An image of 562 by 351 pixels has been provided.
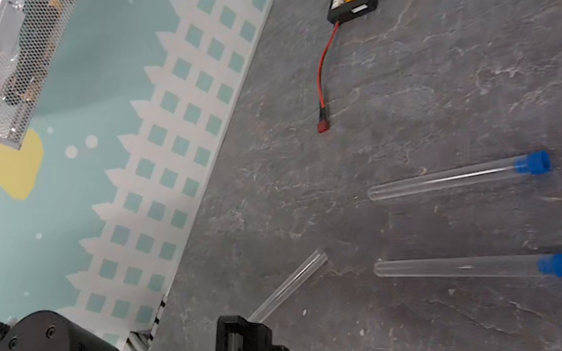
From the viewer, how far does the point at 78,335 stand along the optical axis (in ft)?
0.81

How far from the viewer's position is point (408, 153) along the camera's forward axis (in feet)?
1.66

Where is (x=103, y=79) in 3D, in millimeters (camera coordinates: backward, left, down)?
(-732, 303, -151)

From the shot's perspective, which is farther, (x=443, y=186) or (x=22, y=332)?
(x=443, y=186)

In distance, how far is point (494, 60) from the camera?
47.0 cm

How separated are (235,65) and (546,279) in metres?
0.65

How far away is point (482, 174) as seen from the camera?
0.44 m

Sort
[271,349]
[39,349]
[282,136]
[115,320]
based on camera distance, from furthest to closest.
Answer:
[115,320]
[282,136]
[271,349]
[39,349]

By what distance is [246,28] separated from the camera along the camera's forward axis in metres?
0.89

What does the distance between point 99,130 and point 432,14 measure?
20.32 inches

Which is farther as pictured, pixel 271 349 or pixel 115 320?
pixel 115 320

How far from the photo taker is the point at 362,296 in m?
0.48

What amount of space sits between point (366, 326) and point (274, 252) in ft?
0.56

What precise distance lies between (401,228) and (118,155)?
498 millimetres

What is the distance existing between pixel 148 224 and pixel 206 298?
206 mm

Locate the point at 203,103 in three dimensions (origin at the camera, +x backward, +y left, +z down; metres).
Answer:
(-0.854, 0.152, -0.127)

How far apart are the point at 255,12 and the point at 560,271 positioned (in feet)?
2.28

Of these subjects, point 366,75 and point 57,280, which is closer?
point 366,75

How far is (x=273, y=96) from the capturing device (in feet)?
2.37

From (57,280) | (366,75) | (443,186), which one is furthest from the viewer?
(57,280)

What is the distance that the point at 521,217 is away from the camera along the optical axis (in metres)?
0.40

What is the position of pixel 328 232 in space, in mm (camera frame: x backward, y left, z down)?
(-546, -50, 62)

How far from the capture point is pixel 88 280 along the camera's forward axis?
752mm
